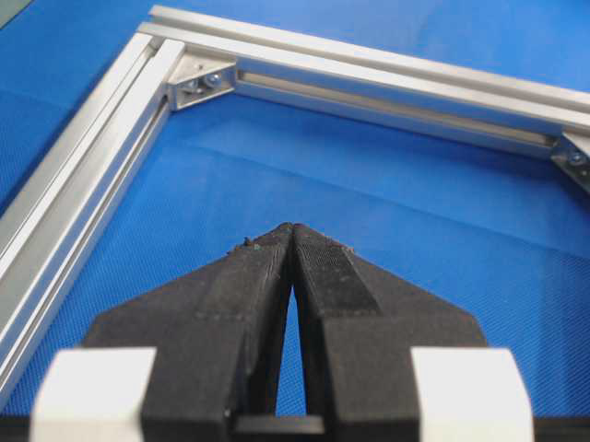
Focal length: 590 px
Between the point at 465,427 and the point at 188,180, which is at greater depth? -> The point at 188,180
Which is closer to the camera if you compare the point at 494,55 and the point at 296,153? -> The point at 296,153
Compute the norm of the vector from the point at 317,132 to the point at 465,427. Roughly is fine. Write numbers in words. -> Twenty-seven centimetres
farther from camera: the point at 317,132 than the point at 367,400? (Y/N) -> Y
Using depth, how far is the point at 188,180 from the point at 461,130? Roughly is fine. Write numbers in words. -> Fifteen centimetres
